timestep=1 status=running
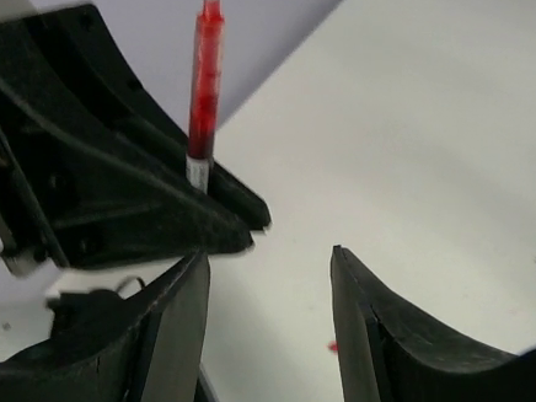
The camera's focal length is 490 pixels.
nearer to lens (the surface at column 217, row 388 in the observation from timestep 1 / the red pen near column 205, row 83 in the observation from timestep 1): the red pen near column 205, row 83 in the observation from timestep 1
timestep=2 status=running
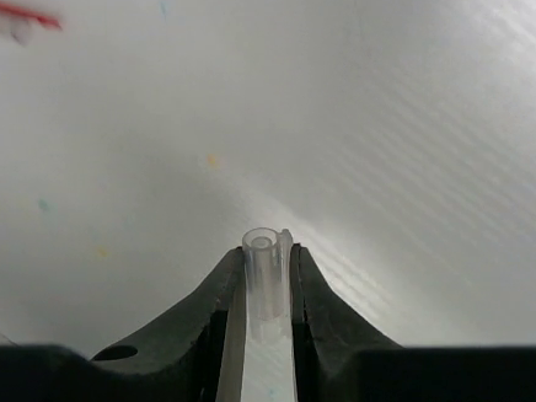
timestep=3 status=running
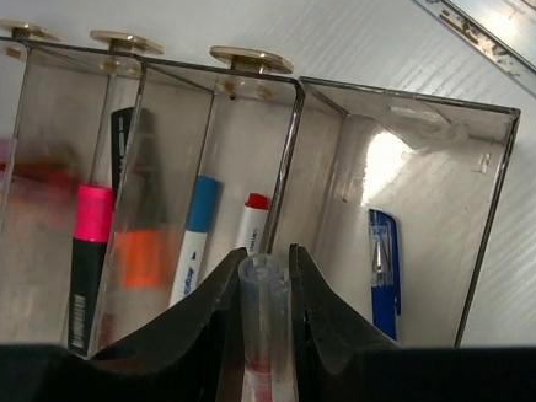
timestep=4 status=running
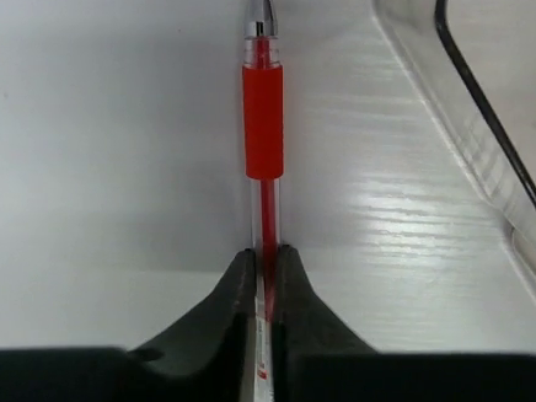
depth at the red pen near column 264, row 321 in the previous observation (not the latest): 0.125m
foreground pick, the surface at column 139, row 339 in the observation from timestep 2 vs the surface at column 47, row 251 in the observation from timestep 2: the surface at column 139, row 339 in the observation from timestep 2
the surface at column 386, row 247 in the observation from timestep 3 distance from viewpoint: 0.231m
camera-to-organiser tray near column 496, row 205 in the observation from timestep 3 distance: 0.215m
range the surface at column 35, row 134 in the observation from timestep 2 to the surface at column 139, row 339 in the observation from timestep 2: 0.164m
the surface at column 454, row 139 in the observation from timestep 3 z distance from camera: 0.221m
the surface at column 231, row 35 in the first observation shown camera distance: 0.681m
